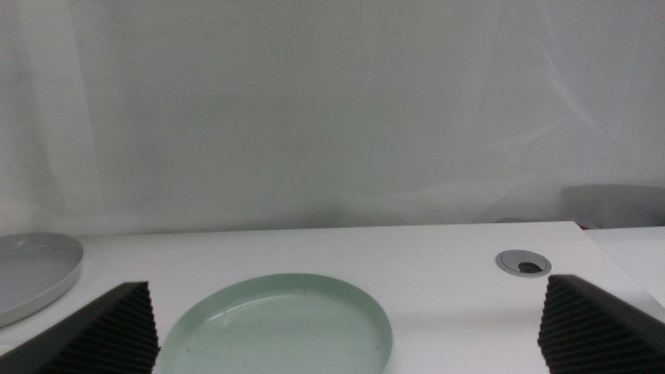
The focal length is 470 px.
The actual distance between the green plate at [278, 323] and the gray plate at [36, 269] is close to 31 cm.
